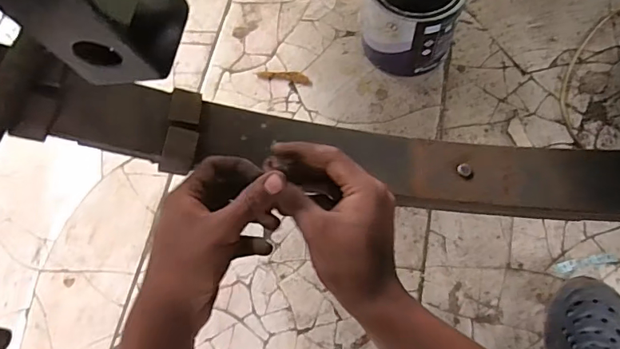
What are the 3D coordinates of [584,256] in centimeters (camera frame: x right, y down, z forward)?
(38.8, 11.5, 65.1)

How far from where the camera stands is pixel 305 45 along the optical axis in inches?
30.96

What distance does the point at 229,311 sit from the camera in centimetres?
67.4

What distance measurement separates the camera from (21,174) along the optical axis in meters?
0.77

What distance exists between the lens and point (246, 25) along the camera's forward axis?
0.81 m

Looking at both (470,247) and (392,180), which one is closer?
(392,180)

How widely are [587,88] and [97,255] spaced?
2.600ft

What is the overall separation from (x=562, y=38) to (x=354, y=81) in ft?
1.15

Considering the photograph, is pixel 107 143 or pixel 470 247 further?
pixel 470 247

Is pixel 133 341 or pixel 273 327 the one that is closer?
pixel 133 341

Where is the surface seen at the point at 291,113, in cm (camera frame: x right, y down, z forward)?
(-2.9, -10.0, 75.6)

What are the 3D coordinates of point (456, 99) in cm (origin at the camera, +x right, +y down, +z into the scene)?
(23.8, -12.3, 74.0)

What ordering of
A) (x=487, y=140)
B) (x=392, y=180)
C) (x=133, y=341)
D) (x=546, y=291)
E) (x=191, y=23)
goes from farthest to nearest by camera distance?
(x=191, y=23)
(x=487, y=140)
(x=546, y=291)
(x=392, y=180)
(x=133, y=341)

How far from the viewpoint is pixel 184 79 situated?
31.06 inches

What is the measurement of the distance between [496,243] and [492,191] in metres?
0.26

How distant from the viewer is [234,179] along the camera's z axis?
1.284ft

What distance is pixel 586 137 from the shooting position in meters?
0.70

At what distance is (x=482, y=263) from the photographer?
663mm

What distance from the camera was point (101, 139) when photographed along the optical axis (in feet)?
1.30

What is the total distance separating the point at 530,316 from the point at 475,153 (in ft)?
0.99

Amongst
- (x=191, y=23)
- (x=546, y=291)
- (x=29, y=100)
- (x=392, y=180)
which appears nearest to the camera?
(x=29, y=100)

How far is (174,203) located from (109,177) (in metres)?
0.43

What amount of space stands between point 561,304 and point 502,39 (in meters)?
0.42
